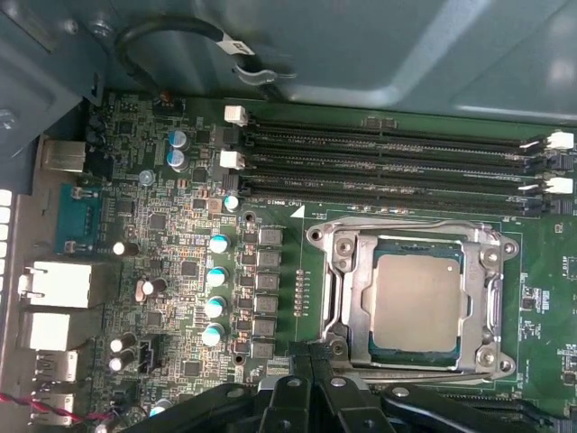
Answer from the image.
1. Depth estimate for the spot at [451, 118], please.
Approximately 17.7 cm.
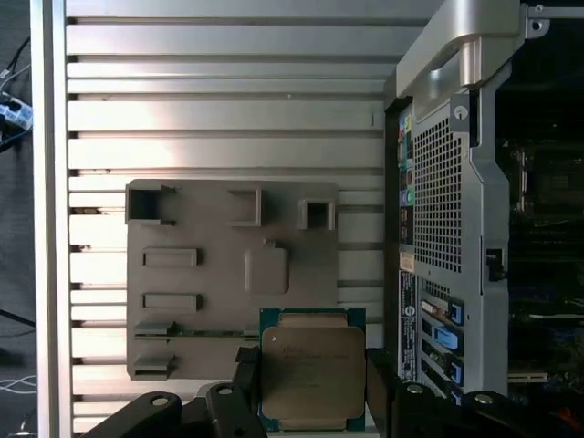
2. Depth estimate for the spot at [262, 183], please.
Approximately 37.5 cm.
